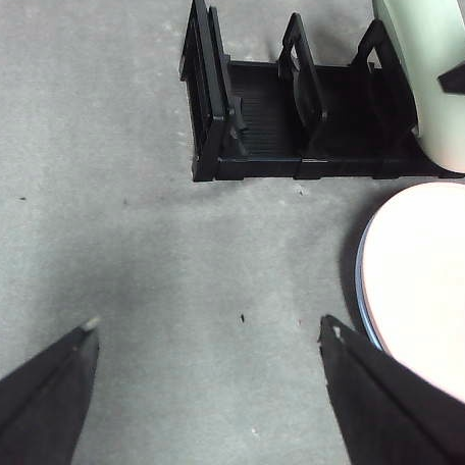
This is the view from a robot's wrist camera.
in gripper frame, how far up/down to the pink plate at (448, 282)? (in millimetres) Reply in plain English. The gripper's vertical error to the pink plate at (448, 282), expressed in its own frame, is 106 millimetres down.
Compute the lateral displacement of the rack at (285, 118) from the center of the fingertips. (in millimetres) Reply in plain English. The lateral shift required before the jaws line up with the rack at (285, 118) is 65 millimetres right.
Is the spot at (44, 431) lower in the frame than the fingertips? Yes.
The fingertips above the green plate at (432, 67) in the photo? No.
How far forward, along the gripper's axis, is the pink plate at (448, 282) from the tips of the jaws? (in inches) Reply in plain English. Projected onto the approach axis, the distance from the fingertips to the pink plate at (448, 282) comes to 8.9 inches.
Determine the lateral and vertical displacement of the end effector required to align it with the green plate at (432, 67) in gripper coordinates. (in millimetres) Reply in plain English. To line the gripper up with the green plate at (432, 67) in its own frame, it should move 137 millimetres right and 59 millimetres up.
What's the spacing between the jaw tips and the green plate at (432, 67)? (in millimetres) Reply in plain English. The green plate at (432, 67) is located 250 millimetres from the end effector's fingertips.
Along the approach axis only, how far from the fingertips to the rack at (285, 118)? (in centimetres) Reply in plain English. Counting only the direction the gripper points, the rack at (285, 118) is ahead of the jaw tips by 31.6 centimetres.
